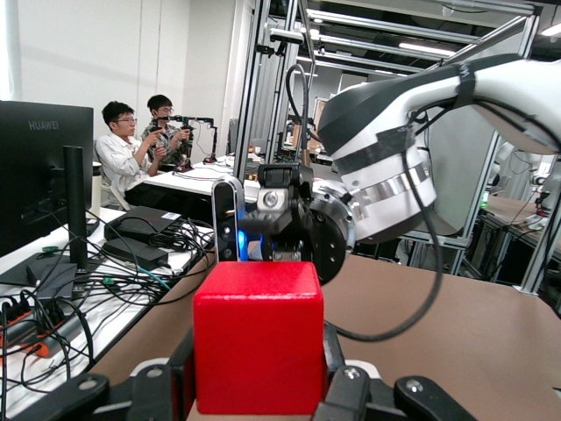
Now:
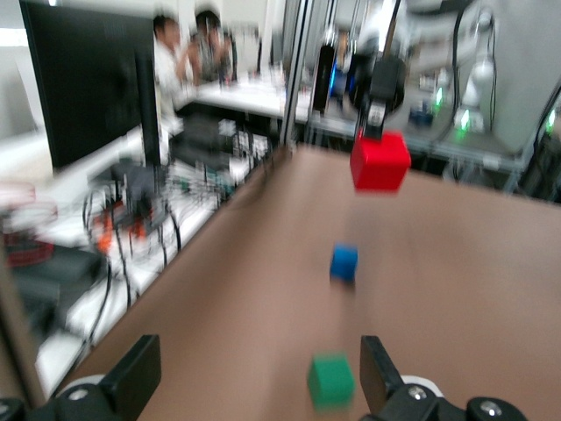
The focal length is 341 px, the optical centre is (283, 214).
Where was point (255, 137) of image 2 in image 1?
[200, 229]
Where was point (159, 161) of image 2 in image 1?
[85, 260]
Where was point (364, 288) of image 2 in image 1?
hidden
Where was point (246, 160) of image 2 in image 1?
[188, 252]
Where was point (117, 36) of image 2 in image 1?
[45, 133]
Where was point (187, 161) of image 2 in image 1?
[120, 256]
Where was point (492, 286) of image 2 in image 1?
[445, 384]
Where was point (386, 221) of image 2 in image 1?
[333, 313]
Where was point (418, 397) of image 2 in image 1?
on the gripper
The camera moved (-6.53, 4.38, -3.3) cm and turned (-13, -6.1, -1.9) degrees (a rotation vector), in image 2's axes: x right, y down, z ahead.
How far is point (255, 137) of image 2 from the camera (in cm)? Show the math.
Match in image 1: (200, 229)
Lens distortion: small
Without the rotation = (200, 229) rotated by (13, 6.1, 1.9) degrees = (238, 149)
Disparity in x = 238 − 255 = -17 px
Pixels from centre = 238 − 283 = -45 px
Depth = (focal length × move right − pixels from centre × move ahead) / disparity = (341 × (-6.53) − (-45) × (-3.3)) / (-17) = (-2226.73 − 148.5) / (-17) = -2375.23 / (-17) = 139.7 cm
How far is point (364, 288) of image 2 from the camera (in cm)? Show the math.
Match in image 1: hidden, so can't triangulate
Depth by eye ≈ 69.1 cm
